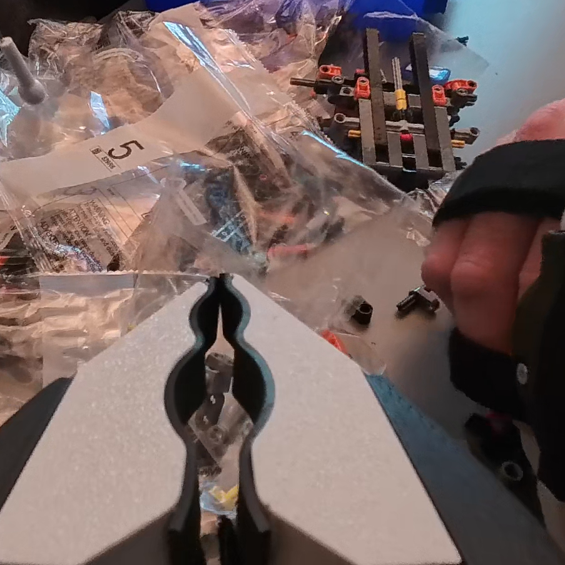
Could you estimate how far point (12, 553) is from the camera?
About 2.3 in
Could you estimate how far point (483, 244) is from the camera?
About 6.8 in
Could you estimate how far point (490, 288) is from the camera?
About 6.6 in
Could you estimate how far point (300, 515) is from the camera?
About 2.6 in
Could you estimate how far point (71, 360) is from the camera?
About 8.0 in
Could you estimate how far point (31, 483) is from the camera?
About 2.6 in
